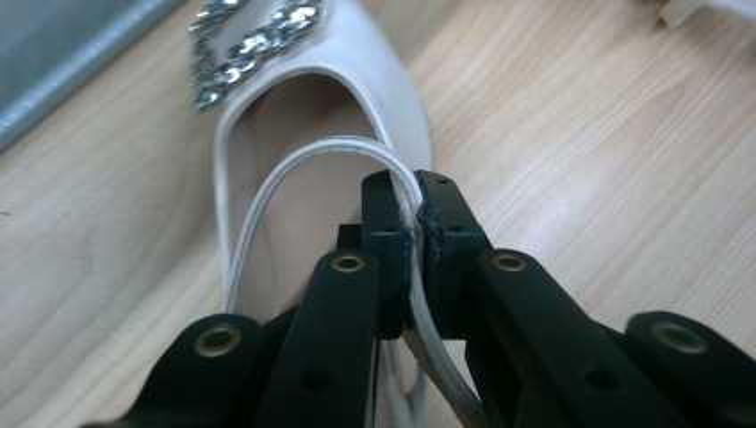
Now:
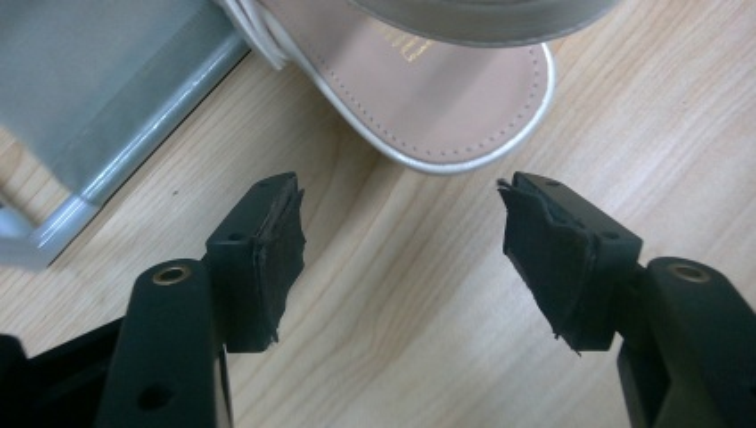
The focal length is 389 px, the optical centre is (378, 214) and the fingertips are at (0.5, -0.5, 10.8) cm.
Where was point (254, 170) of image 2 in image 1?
[96, 195]
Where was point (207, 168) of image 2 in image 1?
[44, 191]
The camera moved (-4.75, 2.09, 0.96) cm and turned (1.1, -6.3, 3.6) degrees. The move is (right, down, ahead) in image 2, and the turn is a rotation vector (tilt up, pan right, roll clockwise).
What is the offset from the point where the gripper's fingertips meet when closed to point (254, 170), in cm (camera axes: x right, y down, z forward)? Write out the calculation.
Same point in image 1: (96, 195)
Lens distortion: small
With the camera's turn undone = (96, 195) rotated by (-1.1, 6.3, -3.6) degrees = (156, 219)
Shift in x = 156 - 254 = -98 px
Pixels from centre = 156 - 378 = -222 px
Depth = (focal length * move right - pixels from centre * move ahead) / shift = (389 * (-4.75) - (-222) * 0.96) / (-98) = (-1847.75 - (-213.12)) / (-98) = -1634.63 / (-98) = 16.7 cm
Right of the camera = (x - centre x) * depth / focal length = (254 - 378) * 16.7 / 389 = -5.3 cm
Down from the camera = (y - centre y) * depth / focal length = (170 - 214) * 16.7 / 389 = -1.9 cm
From the fingertips = (right, down, depth) - fingertips = (-5.3, -1.9, 16.7) - (0.5, -0.5, 10.8) = (-5.8, -1.4, 5.9) cm
Would the fingertips close on that exact spot? no
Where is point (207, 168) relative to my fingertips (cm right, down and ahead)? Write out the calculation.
Same point in image 1: (44, 191)
Lens distortion: small
With the camera's turn undone = (44, 191) rotated by (-1.1, 6.3, -3.6) degrees = (112, 218)
Shift in x = 112 - 207 = -95 px
Pixels from centre = 112 - 378 = -266 px
Depth = (focal length * move right - pixels from centre * move ahead) / shift = (389 * (-4.75) - (-266) * 0.96) / (-95) = (-1847.75 - (-255.36)) / (-95) = -1592.39 / (-95) = 16.8 cm
Right of the camera = (x - centre x) * depth / focal length = (207 - 378) * 16.8 / 389 = -7.4 cm
Down from the camera = (y - centre y) * depth / focal length = (168 - 214) * 16.8 / 389 = -2.0 cm
From the fingertips = (right, down, depth) - fingertips = (-7.4, -2.0, 16.8) - (0.5, -0.5, 10.8) = (-7.9, -1.5, 6.0) cm
Would the fingertips close on that exact spot? no
